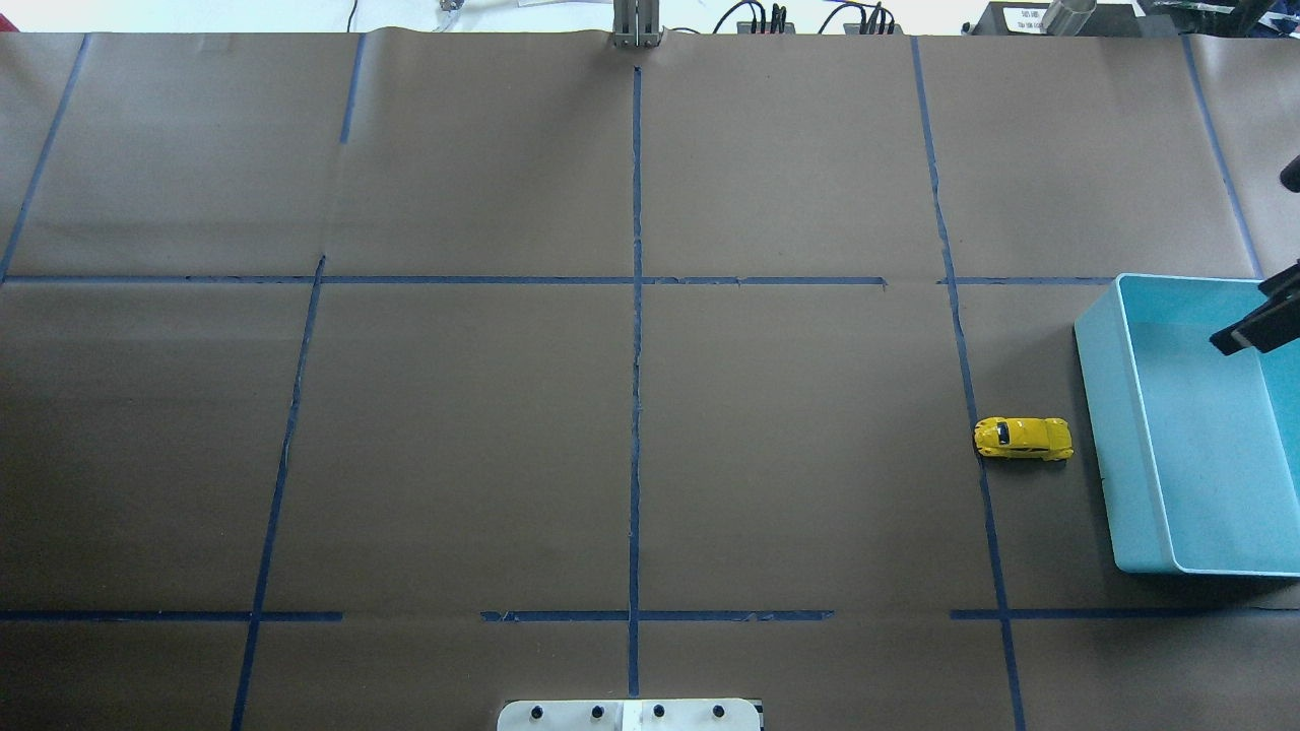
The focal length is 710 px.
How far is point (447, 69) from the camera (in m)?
1.021
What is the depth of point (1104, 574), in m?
0.779
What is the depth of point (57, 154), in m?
0.954
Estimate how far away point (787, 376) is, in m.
0.856
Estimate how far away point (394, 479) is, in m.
0.803
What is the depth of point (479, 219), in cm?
93.2
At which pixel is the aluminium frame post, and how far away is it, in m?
(637, 22), 0.990 m
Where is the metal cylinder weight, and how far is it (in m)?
(1060, 17), 1.078 m
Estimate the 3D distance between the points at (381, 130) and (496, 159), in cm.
16.5
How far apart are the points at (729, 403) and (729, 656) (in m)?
0.278
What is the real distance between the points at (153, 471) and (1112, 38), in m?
1.412
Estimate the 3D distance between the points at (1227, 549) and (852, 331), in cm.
47.1
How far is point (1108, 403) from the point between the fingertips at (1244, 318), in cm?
17.7
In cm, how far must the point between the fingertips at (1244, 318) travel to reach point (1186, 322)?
25.6
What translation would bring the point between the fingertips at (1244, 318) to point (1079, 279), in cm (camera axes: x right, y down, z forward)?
0.5, -6.6, 26.0
